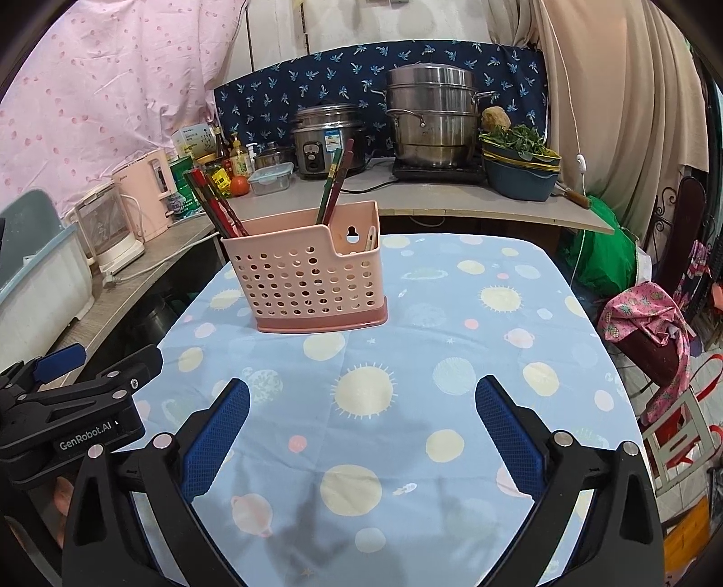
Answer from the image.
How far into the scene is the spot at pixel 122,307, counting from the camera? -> 0.367 m.
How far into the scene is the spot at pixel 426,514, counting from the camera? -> 0.177 m.
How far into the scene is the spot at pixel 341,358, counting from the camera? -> 0.324 m.
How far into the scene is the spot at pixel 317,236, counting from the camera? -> 0.286 m.
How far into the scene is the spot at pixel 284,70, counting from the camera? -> 0.834 m.
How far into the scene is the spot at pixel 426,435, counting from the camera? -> 0.236 m.
